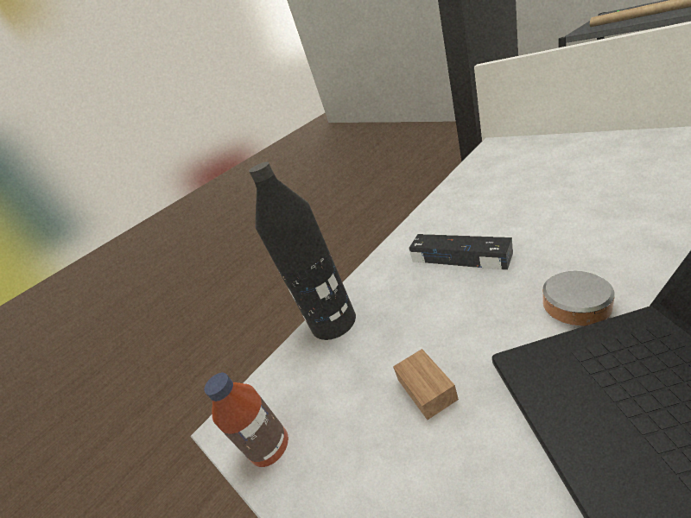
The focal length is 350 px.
Prompt: What's the camera depth reading for the box at (463,250)?
(A) 41.6 inches
(B) 25.3 inches
Response: B

Prompt: Can you tell me whether point (372,346) or the bottle at (246,420) is closer to the camera?
(A) point (372,346)
(B) the bottle at (246,420)
Response: B

Prompt: In this picture, how far from the camera is the can at (578,298)?
(A) 19.1 inches
(B) 10.7 inches
Response: A

